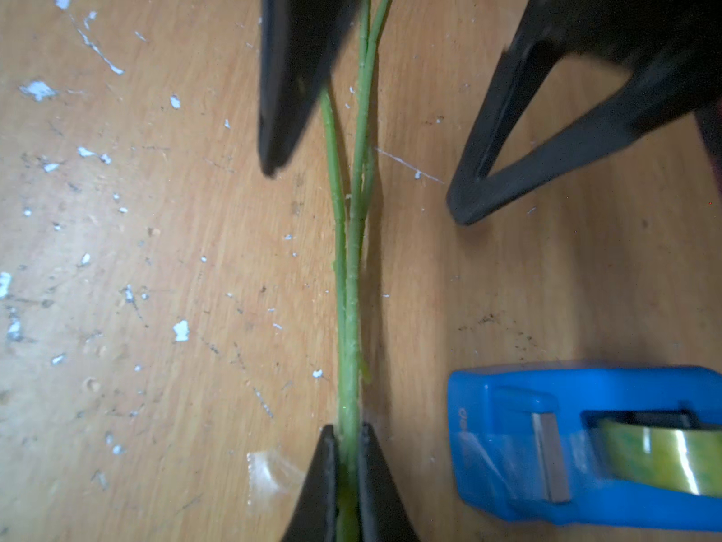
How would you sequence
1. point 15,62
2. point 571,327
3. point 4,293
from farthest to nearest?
point 571,327, point 15,62, point 4,293

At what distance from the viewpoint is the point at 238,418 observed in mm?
115

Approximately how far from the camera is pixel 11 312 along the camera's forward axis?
100 millimetres

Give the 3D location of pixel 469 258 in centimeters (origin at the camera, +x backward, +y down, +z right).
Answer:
(-17.6, -0.7, 6.1)

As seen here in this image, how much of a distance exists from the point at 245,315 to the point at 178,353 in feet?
0.094

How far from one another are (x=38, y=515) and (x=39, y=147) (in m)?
0.128

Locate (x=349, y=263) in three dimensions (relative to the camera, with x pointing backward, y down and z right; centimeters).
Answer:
(-14.6, -0.3, -0.6)

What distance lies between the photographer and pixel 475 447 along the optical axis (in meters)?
0.125

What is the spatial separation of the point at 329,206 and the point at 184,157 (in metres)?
0.072

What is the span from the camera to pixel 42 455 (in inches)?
3.68

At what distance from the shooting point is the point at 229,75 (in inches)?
6.24

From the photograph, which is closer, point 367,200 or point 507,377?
point 507,377

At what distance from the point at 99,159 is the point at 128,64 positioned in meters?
0.052

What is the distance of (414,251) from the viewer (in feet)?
0.540

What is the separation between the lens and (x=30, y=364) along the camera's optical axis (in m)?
0.099

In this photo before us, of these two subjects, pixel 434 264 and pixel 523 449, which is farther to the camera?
pixel 434 264

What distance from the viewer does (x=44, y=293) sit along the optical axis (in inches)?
4.14

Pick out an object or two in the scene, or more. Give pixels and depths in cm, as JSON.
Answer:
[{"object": "blue tape dispenser", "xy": [605, 445], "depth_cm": 11.9}, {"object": "yellowish roll", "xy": [675, 462], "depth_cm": 10.9}]
